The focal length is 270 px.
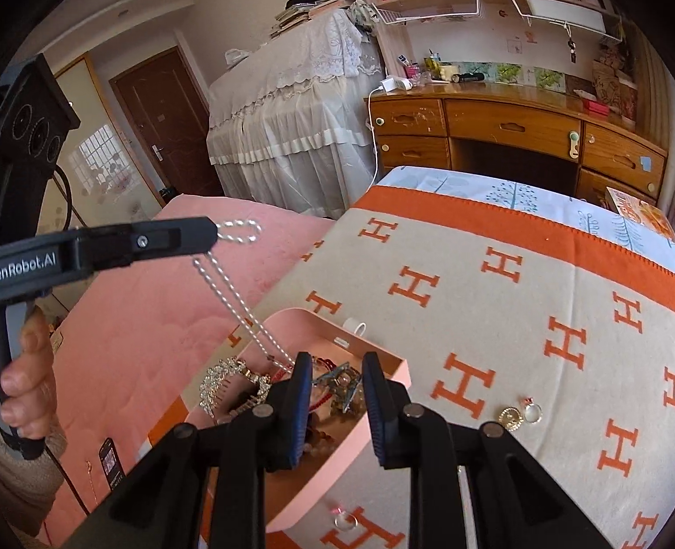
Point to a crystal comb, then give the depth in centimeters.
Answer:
(218, 382), 19.9 centimeters

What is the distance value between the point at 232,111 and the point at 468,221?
5.988 feet

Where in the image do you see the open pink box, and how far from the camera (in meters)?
[336,461], 0.146 meters

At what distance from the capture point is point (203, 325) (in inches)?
21.50

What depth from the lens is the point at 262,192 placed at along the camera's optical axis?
1.695m

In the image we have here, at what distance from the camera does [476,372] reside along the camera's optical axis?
0.624ft

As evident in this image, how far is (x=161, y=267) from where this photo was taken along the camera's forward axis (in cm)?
86.6

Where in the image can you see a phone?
(111, 461)

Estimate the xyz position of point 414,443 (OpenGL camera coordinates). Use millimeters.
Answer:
(23, -50, -65)

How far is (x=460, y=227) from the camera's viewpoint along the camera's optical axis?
318 millimetres

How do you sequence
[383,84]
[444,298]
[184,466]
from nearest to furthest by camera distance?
[184,466] < [444,298] < [383,84]

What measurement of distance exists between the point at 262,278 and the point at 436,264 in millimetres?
414

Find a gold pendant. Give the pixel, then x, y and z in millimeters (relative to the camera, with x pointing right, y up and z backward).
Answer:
[510, 419], at (134, -109, -150)

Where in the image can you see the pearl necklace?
(231, 291)

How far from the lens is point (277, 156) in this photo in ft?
4.493

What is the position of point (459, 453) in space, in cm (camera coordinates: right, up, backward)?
(3.6, -5.1, -5.9)

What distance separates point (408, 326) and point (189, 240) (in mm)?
203

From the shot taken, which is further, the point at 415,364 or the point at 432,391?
the point at 415,364

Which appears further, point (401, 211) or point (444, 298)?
point (401, 211)

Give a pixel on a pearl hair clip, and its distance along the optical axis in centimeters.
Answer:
(340, 384), 20.5 centimeters

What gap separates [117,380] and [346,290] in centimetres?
70.8

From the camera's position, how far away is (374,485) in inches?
5.96

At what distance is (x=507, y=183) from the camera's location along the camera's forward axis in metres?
0.364
